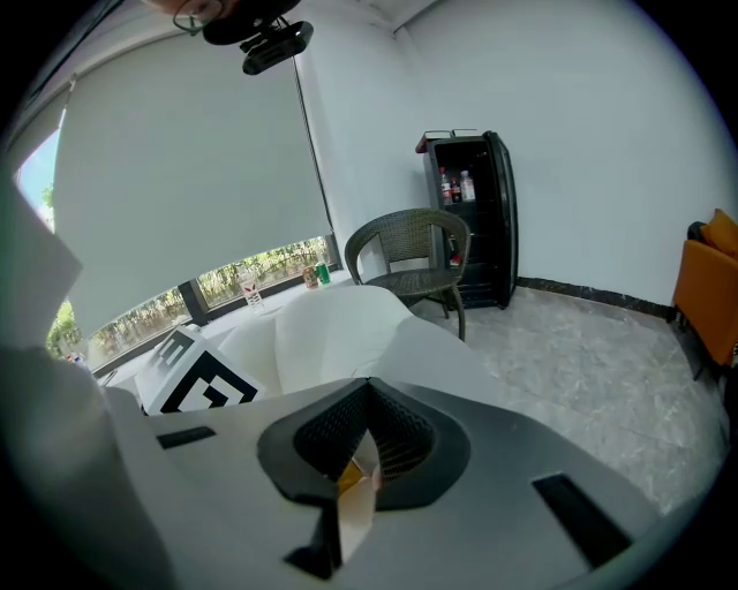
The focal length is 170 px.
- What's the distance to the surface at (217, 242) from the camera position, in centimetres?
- 69.9 cm
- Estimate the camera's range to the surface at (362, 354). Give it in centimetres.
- 39.0 cm
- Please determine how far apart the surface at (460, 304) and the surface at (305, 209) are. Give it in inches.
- 37.8 in
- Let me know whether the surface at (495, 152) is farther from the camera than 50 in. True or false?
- False
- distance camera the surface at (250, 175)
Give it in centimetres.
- 72.7 cm
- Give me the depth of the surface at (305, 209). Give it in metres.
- 0.940 m
